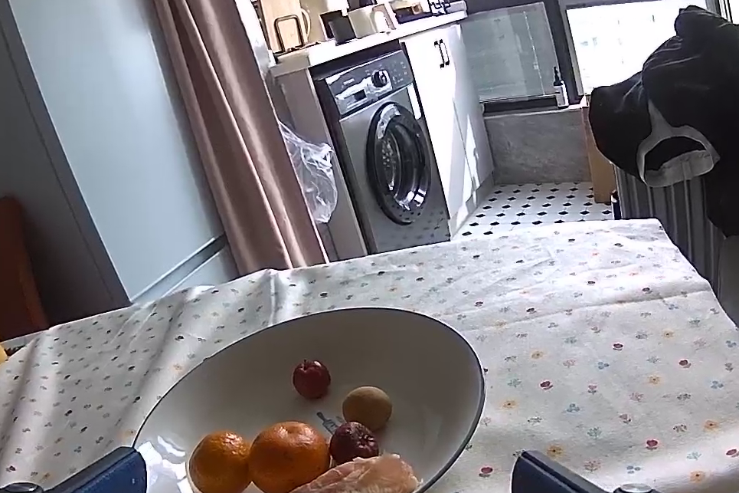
The breadth of the small orange fruit near (291,455) is about 4 cm.
Ranking the white bowl near (410,354) and the small orange fruit near (291,455) by depth, the farther comes out as the white bowl.
The depth of the dark red fruit near (354,441) is 29 cm.
